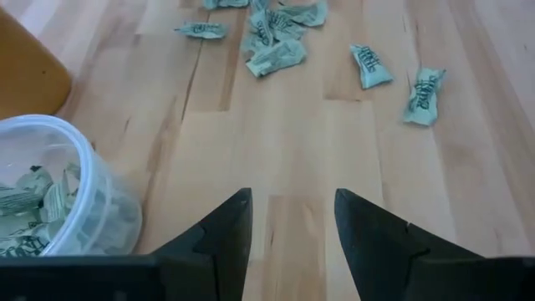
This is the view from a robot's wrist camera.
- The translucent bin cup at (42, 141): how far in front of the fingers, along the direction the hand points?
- About 2.9 inches.
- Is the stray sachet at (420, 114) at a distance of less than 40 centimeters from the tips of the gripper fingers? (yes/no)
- yes
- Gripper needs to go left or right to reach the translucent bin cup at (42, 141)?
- left
